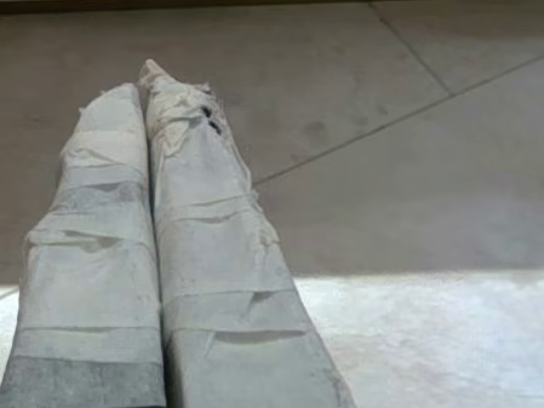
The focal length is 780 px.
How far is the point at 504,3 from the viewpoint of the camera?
1022 millimetres

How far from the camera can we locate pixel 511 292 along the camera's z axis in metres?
0.84

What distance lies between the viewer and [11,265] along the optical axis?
2.475 ft

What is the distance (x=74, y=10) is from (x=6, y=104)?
156mm

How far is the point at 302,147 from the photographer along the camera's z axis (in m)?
0.87

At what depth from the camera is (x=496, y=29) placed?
1.00 metres

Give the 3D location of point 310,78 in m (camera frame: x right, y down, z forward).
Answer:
(0.041, -0.144, 0.919)

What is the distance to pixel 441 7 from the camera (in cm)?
100.2

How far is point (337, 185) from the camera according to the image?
857mm

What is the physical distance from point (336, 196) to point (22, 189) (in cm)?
32.6

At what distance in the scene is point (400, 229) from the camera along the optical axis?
84.5cm

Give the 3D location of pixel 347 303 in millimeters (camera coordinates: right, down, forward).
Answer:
(66, 94, 796)

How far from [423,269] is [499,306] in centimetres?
7.6

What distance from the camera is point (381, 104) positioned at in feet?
3.01

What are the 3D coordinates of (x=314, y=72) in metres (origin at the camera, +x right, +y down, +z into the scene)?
(0.045, -0.152, 0.924)

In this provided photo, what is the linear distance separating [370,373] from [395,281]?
0.323ft
